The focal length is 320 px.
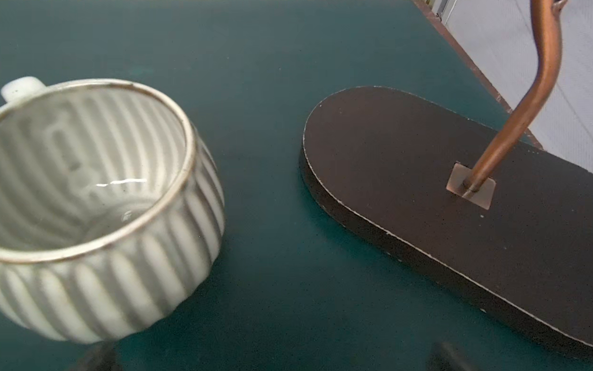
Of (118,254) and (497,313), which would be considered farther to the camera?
(497,313)

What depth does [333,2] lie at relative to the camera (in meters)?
0.410

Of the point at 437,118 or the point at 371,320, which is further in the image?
the point at 437,118

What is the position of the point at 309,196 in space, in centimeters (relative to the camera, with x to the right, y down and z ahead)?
(0.8, 0.7, 22.2)

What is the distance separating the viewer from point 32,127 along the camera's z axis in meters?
0.132

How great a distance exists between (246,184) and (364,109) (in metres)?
0.104

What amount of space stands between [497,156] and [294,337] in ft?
0.469

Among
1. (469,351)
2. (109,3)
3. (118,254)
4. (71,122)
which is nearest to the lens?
(118,254)

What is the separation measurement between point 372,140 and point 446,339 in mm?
118

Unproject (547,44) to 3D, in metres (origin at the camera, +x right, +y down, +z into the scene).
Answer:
(0.104, -0.055, 0.147)

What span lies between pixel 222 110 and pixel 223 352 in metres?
0.174

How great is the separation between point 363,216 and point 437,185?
0.057 metres

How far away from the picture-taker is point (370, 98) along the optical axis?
0.256 metres

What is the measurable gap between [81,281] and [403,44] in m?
0.372

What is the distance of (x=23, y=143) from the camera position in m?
0.129

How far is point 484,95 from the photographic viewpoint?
0.327 m

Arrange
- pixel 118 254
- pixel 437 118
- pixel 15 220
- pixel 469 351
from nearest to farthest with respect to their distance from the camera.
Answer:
pixel 118 254, pixel 15 220, pixel 469 351, pixel 437 118

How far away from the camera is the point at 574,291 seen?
0.586ft

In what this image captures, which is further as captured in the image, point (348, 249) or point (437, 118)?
point (437, 118)

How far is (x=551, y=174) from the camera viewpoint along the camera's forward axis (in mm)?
231

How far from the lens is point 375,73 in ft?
1.064

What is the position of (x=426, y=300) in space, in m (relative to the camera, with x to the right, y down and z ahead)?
(0.072, 0.061, 0.191)

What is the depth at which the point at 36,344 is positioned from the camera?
0.140m
